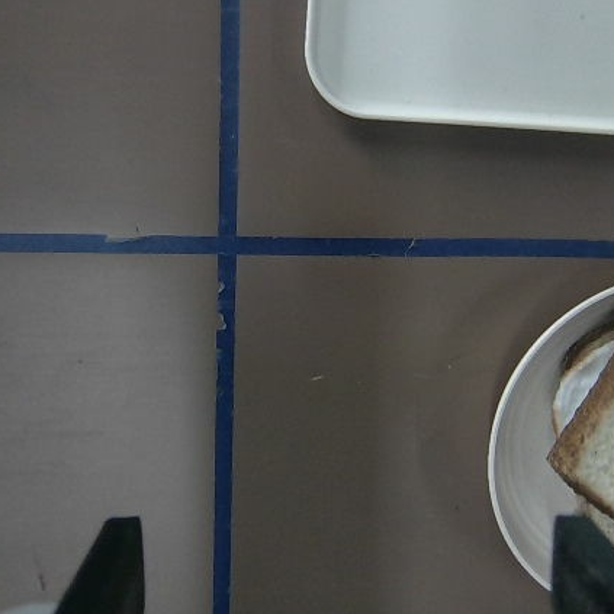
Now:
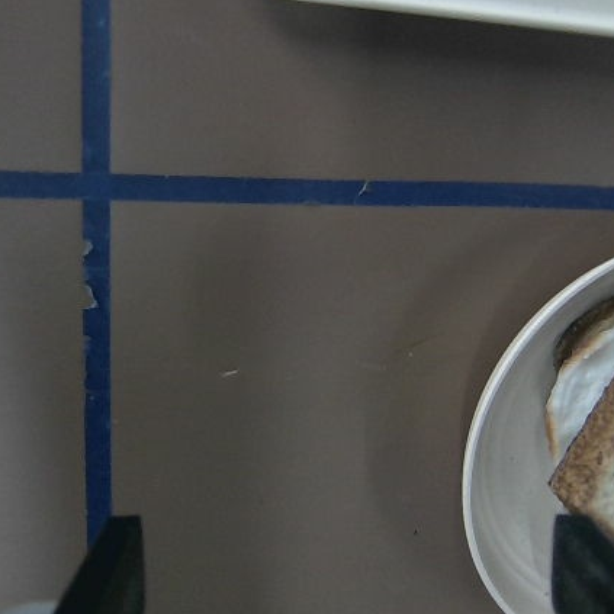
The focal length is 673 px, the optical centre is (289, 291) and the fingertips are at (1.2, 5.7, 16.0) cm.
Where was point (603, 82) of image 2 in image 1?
[590, 164]
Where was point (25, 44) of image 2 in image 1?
[183, 152]
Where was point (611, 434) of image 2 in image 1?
[591, 421]
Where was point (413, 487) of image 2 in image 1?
[453, 471]
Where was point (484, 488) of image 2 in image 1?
[508, 474]
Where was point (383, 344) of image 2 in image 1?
[429, 359]
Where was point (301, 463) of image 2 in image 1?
[369, 449]
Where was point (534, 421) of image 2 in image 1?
[546, 420]
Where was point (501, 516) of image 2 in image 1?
[524, 497]
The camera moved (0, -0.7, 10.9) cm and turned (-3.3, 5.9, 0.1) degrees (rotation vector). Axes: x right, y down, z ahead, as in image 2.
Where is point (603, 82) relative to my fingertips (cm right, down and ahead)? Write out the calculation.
Same point in image 1: (590, 164)
Lens distortion: small
With the camera's turn undone = (590, 164) rotated by (3.3, -5.9, -0.1) degrees = (513, 129)
Parallax in x = 513 - 603 = -90 px
Pixels from centre = 513 - 289 = 224 px
Depth = (focal length * move right - pixels from centre * move ahead) / parallax = (673 * 0 - 224 * 10.9) / (-90) = (0 - 2441.6) / (-90) = -2441.6 / (-90) = 27.1 cm
Right of the camera = (x - centre x) * depth / focal length = (603 - 289) * 27.1 / 673 = 12.6 cm
Down from the camera = (y - centre y) * depth / focal length = (82 - 291) * 27.1 / 673 = -8.4 cm
Offset = (right, down, depth) - fingertips = (12.6, -8.4, 27.1) - (1.2, 5.7, 16.0) = (11.4, -14.1, 11.1) cm
If I closed now, would that point be between the fingertips? no
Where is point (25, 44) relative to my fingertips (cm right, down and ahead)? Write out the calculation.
Same point in image 1: (183, 152)
Lens distortion: small
With the camera's turn undone = (183, 152) rotated by (3.3, -5.9, -0.1) degrees = (108, 108)
Parallax in x = 108 - 25 = 83 px
Pixels from centre = 108 - 289 = -181 px
Depth = (focal length * move right - pixels from centre * move ahead) / parallax = (673 * 0 - (-181) * 10.9) / 83 = (0 - (-1972.9)) / 83 = 1972.9 / 83 = 23.8 cm
Right of the camera = (x - centre x) * depth / focal length = (25 - 289) * 23.8 / 673 = -9.3 cm
Down from the camera = (y - centre y) * depth / focal length = (44 - 291) * 23.8 / 673 = -8.7 cm
Offset = (right, down, depth) - fingertips = (-9.3, -8.7, 23.8) - (1.2, 5.7, 16.0) = (-10.5, -14.4, 7.8) cm
If I closed now, would that point be between the fingertips? no
